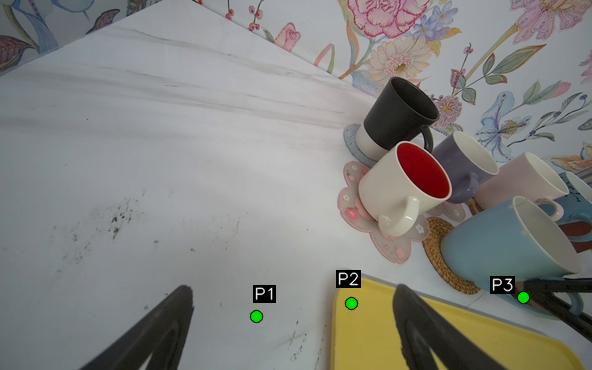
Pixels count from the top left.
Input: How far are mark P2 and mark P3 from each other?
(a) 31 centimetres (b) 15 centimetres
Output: a
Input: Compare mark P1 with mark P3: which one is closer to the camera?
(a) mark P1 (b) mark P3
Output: a
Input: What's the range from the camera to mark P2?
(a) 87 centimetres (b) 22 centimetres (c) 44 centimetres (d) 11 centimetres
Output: b
